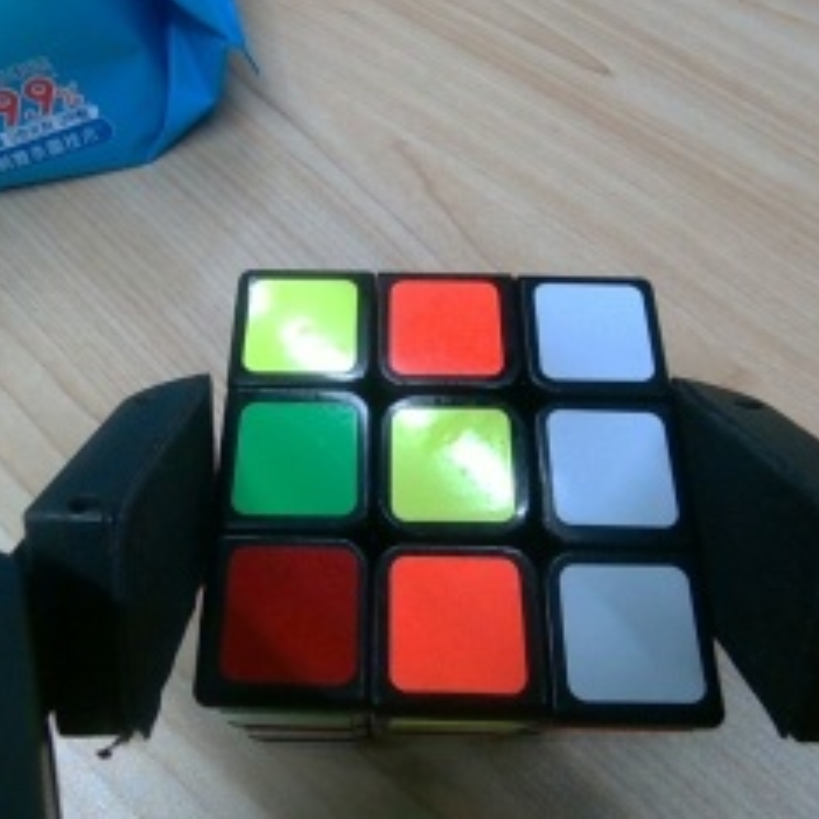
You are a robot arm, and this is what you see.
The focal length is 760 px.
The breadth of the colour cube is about 0.048m.
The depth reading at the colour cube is 0.075m.
